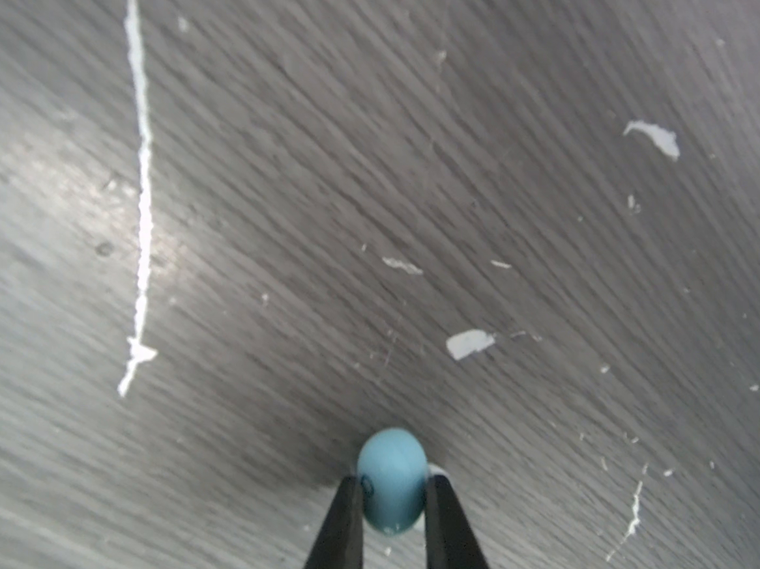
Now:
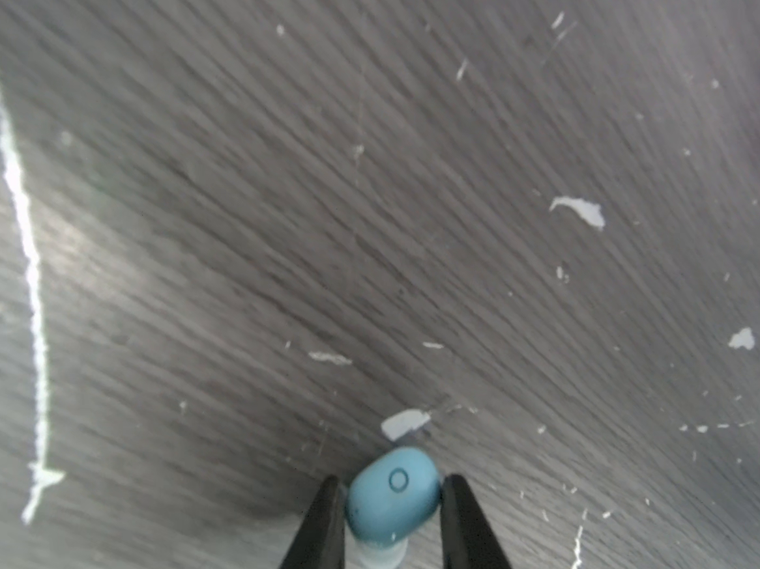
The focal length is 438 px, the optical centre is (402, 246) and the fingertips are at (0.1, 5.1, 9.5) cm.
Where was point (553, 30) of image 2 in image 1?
out of view
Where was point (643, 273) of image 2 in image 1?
[718, 212]
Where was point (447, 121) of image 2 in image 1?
[527, 33]
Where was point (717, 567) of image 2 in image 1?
out of view
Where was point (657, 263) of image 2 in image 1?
[733, 202]
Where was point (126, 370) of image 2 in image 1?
[218, 256]
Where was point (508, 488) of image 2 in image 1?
[567, 428]
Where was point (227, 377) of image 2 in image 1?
[307, 274]
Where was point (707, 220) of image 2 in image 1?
out of view
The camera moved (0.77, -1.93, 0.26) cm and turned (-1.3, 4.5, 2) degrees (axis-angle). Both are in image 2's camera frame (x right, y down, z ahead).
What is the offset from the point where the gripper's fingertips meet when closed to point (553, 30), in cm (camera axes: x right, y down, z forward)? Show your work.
In image 1: out of view, so can't triangulate
Estimated depth ≈ 8.6 cm
Right of the camera ≈ 3.0 cm
Down from the camera ≈ -4.0 cm
From the fingertips = (right, down, depth) - fingertips = (3.0, -4.0, 8.6) - (0.1, 5.1, 9.5) = (2.9, -9.1, -0.9) cm
Would closing now pinch that exact spot? no
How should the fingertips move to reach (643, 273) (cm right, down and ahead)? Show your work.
In image 1: (718, 212)
Lens distortion: small
Without the rotation = (718, 212) rotated by (1.3, -4.5, -2) degrees = (668, 194)
Parallax in y = 194 - 273 = -79 px
Pixels from centre = 194 - 246 = -52 px
Depth = (focal length · move down - pixels from centre · move ahead) / parallax = (438 · (-1.93) - (-52) · 0.26) / (-79) = (-845.34 - (-13.52)) / (-79) = -831.82 / (-79) = 10.5 cm
Right of the camera = (x - centre x) · depth / focal length = (643 - 402) · 10.5 / 438 = 5.8 cm
Down from the camera = (y - centre y) · depth / focal length = (273 - 246) · 10.5 / 438 = 0.6 cm
From the fingertips = (right, down, depth) - fingertips = (5.8, 0.6, 10.5) - (0.1, 5.1, 9.5) = (5.7, -4.5, 1.0) cm
Would closing now pinch that exact spot? no
